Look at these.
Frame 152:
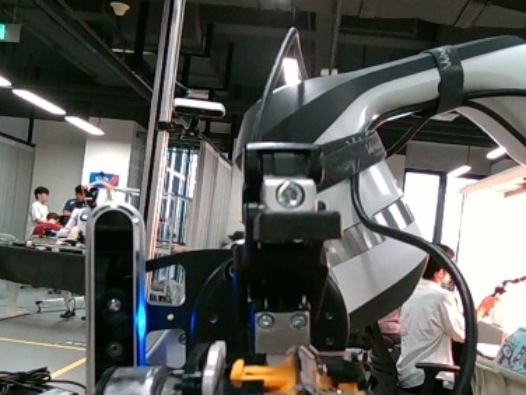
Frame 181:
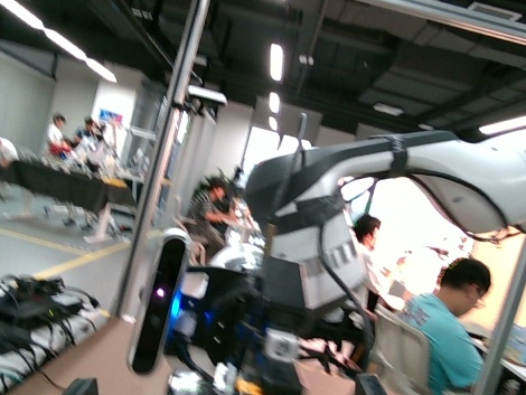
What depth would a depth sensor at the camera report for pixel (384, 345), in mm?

around 2067 mm

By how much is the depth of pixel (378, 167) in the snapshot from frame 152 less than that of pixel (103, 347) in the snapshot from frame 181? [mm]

744 mm

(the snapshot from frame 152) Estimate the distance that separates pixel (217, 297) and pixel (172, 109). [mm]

around 1077 mm

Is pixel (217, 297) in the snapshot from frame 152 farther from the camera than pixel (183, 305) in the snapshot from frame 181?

nope

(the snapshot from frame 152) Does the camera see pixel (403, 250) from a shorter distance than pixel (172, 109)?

yep

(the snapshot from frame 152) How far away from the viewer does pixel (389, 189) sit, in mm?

around 384 mm

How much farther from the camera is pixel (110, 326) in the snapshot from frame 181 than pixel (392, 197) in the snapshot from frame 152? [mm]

896 mm

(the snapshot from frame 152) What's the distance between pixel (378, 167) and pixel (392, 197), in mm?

around 24 mm

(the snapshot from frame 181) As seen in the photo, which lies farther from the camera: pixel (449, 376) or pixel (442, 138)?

pixel (449, 376)

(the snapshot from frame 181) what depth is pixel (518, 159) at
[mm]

around 500 mm

